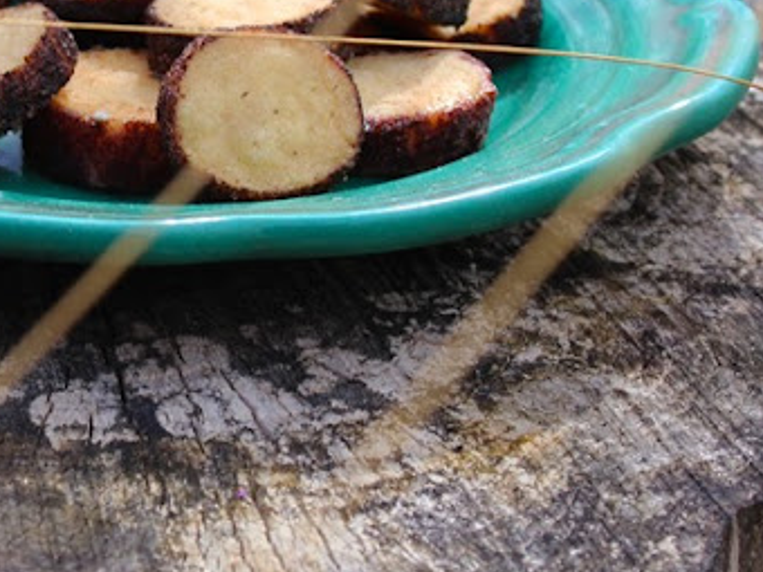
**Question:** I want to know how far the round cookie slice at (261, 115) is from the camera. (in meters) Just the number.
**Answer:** 0.597

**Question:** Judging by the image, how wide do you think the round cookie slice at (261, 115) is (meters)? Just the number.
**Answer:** 0.040

